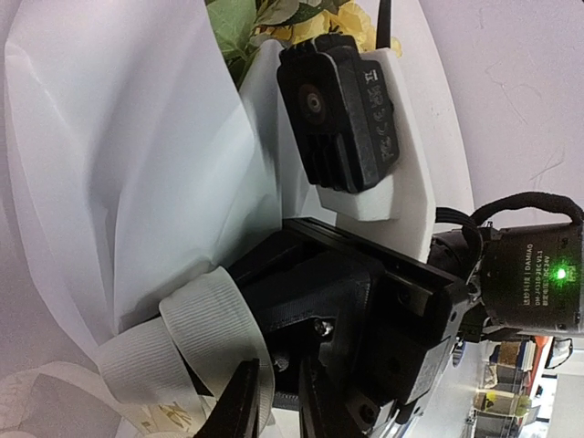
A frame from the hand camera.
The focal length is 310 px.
Seen from the camera, the point at (322, 270) lies at a depth of 10 cm.
Measured point to point, the point at (210, 384) and the ribbon near (196, 333) are 2 cm apart.
Measured from the camera, the ribbon near (196, 333) is 8 cm away.
The depth at the point at (355, 173) is 10 cm.
The camera's distance to the point at (193, 259) comes out to 10 cm.
Out of the point at (431, 23) and the point at (477, 422), closest to the camera is the point at (431, 23).
From the viewpoint of this photo, the point at (275, 349) is 10 cm away.
The point at (210, 384) sits 8 cm from the camera.
